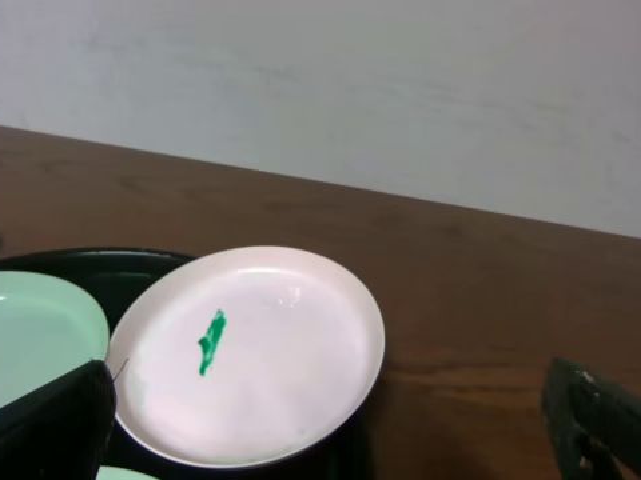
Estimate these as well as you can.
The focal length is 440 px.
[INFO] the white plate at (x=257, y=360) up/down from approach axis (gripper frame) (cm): 13 down
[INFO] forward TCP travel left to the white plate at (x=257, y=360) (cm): 16
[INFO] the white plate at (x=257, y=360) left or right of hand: left
